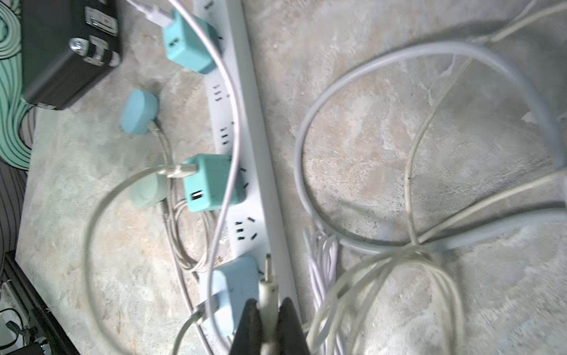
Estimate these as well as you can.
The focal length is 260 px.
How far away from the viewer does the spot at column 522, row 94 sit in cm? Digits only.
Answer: 17
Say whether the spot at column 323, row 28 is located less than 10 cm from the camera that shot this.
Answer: no
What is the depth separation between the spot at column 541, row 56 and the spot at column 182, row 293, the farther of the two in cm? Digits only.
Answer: 13
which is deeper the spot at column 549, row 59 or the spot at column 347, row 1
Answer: spot at column 347, row 1
